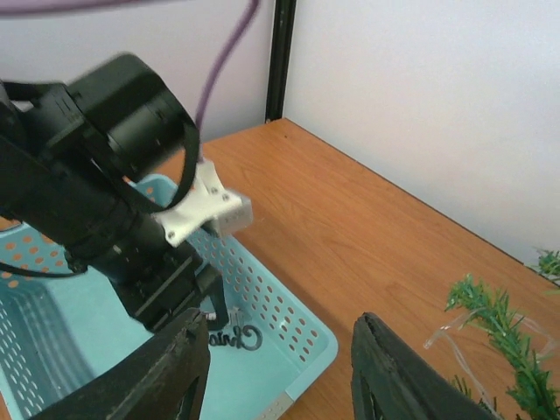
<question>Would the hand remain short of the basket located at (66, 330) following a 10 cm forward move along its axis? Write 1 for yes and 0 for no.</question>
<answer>1</answer>
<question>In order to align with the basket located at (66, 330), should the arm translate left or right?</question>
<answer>left</answer>
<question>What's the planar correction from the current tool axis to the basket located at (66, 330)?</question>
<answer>left: 22.2 cm, down: 19.8 cm</answer>
